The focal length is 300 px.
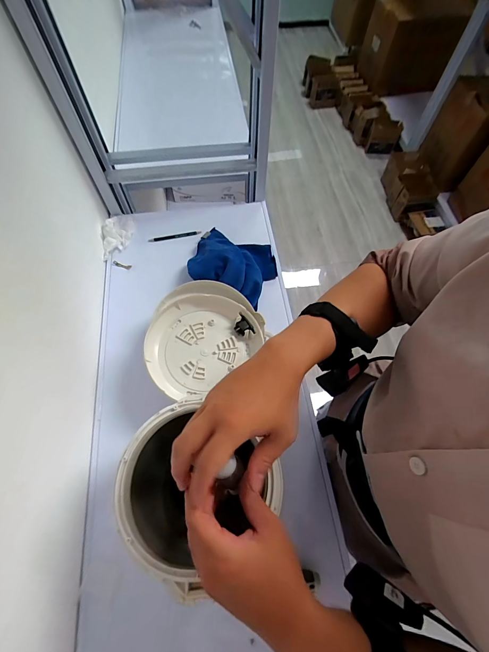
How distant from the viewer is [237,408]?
0.279 meters

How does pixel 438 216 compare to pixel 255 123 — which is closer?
pixel 255 123

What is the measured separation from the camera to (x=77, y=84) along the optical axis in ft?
1.942

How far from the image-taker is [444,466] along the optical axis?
255mm

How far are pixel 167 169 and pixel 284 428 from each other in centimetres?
73.5

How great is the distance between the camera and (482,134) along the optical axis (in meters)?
1.798

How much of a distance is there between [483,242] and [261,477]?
30.2 cm

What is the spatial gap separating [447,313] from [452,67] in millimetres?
2373

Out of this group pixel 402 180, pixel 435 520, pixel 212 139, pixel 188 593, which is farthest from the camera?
pixel 402 180

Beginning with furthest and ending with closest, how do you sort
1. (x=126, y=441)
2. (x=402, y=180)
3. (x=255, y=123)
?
(x=402, y=180) > (x=255, y=123) > (x=126, y=441)

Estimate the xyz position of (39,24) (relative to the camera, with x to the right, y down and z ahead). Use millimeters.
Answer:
(-333, -488, 494)

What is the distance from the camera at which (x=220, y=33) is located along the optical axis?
1.300 meters

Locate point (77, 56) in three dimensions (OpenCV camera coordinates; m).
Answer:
(-0.836, -1.347, 1.524)

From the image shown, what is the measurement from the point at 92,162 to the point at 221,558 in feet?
2.522

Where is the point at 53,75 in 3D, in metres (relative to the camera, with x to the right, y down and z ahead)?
(-0.339, -0.445, 0.541)

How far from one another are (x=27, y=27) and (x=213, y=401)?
65.3cm

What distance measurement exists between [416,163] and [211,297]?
7.654 feet

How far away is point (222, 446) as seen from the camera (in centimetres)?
26.4

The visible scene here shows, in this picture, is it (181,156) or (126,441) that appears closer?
(126,441)

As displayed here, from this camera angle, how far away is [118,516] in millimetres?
352

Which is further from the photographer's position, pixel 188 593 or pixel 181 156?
pixel 181 156

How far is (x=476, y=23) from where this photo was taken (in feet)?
5.463

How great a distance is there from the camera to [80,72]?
159.6 centimetres
